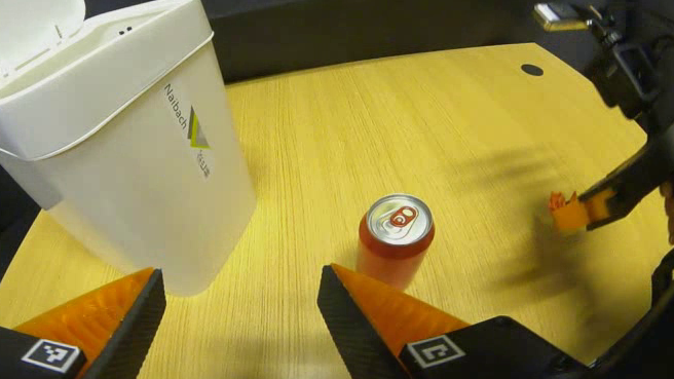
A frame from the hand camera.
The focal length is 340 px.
Order the garbage bin seen at (123, 174) and pixel (313, 316) by distance to the camera: which is closest? Answer in a sentence. The garbage bin seen at (123, 174) and pixel (313, 316) differ in depth, and the closer of them is the garbage bin seen at (123, 174).
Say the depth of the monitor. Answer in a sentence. I don't see the monitor anywhere in the frame.
